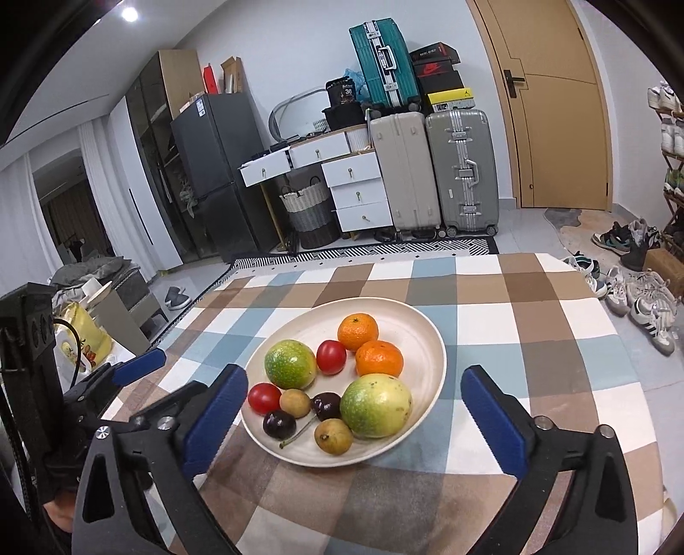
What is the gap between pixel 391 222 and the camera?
5.122 feet

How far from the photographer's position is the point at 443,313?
284mm

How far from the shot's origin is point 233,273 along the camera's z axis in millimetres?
1920

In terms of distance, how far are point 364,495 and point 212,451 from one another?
0.129 meters

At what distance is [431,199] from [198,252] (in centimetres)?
229.9

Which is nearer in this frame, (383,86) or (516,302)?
(516,302)

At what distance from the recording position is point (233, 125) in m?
1.553

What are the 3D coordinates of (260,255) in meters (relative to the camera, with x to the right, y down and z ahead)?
(-0.759, -0.323, 1.993)

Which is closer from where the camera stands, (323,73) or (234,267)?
(323,73)

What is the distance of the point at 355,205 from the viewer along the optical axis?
5.107 feet

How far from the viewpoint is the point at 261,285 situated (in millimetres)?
471

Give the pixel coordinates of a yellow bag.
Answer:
(81, 333)

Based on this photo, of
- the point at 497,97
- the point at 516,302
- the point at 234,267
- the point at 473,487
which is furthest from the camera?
the point at 234,267

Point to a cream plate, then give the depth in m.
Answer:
(419, 337), 0.249 m

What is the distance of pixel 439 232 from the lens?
146.7cm

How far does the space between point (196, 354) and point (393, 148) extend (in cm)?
136.3

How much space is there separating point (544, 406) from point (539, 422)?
0.138 meters

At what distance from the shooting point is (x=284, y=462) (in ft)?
0.593

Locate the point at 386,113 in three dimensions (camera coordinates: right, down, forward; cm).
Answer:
(17.9, -102.3, 120.9)
